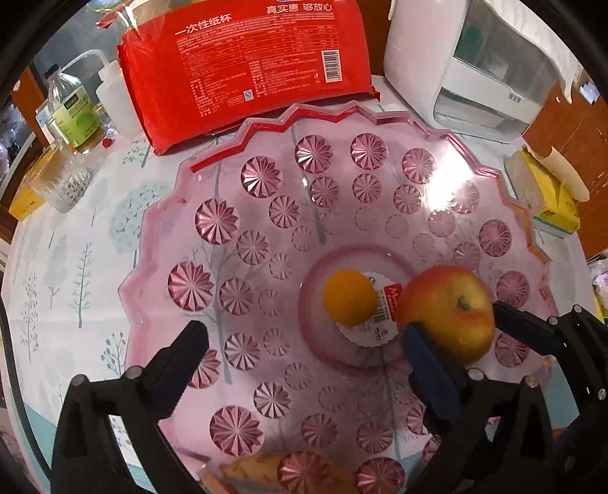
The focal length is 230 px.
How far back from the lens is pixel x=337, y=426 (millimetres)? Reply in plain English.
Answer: Pixel x=337, y=426 is at a depth of 111 millimetres.
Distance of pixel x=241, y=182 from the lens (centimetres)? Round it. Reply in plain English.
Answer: Along the camera's viewing axis, pixel x=241, y=182 is 14 centimetres out.
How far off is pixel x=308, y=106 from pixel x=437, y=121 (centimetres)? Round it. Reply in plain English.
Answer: The distance from pixel x=437, y=121 to pixel x=308, y=106 is 21 centimetres.
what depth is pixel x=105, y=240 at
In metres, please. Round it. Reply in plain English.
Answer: Measured from the camera, pixel x=105, y=240 is 0.18 metres away.
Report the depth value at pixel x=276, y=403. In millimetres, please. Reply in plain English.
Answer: In this image, the depth of pixel x=276, y=403 is roughly 114 millimetres.
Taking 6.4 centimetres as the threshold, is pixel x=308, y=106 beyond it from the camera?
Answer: yes
